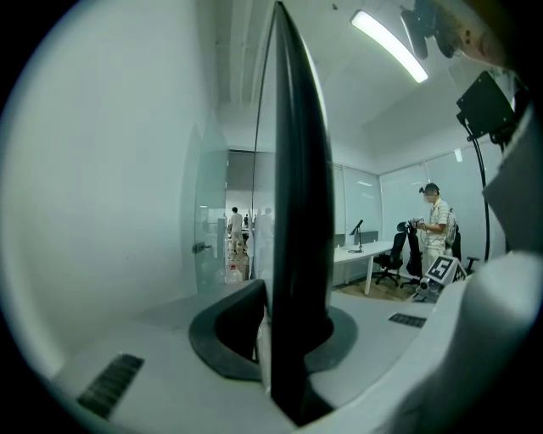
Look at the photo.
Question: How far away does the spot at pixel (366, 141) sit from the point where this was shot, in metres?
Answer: Approximately 2.267 metres.

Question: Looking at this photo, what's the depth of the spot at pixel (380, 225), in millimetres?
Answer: Approximately 2251 millimetres.

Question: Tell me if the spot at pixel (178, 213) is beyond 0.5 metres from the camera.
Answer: Yes.

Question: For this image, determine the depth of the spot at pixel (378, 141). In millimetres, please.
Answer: Approximately 2096 millimetres.

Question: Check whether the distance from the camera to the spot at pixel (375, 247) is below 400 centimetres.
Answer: Yes.

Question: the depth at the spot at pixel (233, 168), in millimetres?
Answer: Approximately 1841 millimetres.

